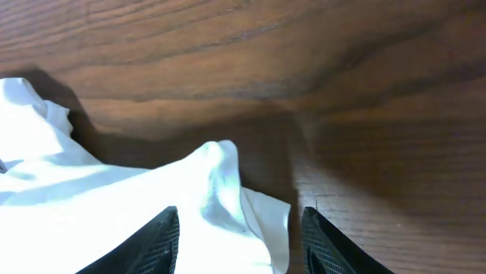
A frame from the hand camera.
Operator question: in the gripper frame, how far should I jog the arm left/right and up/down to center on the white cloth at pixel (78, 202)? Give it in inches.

4.2 inches to the left, then 1.4 inches down.

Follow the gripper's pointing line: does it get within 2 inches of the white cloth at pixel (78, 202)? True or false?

False.

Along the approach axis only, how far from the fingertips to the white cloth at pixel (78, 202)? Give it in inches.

2.2 inches.

